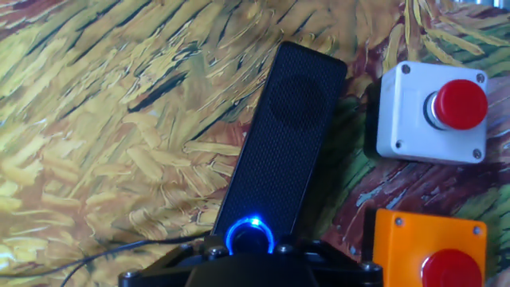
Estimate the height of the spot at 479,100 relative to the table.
It's 95 mm up.
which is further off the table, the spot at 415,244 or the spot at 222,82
The spot at 415,244 is higher.
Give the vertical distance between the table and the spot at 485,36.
Its height is 0 mm.
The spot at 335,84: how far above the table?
It's 54 mm up.
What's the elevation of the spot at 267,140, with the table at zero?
It's 54 mm up.
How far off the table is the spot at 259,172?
It's 54 mm up.
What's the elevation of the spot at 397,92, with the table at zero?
Its height is 67 mm.
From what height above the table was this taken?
The camera is at 327 mm.
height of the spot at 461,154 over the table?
It's 67 mm up.
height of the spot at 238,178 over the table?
Its height is 54 mm.
